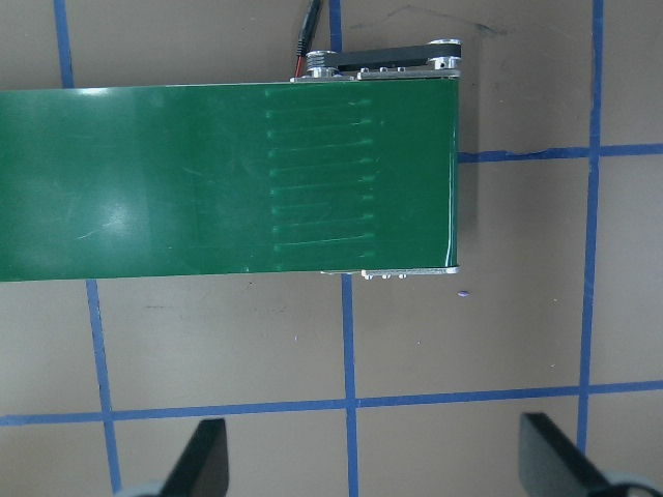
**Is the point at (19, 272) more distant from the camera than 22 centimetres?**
Yes.

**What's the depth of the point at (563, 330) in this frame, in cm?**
47.8 centimetres.

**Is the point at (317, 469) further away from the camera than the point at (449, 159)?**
Yes.

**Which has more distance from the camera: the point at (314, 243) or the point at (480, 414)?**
The point at (480, 414).

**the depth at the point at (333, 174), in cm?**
37.8 centimetres.

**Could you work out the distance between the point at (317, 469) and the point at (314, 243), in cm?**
25.8 centimetres.

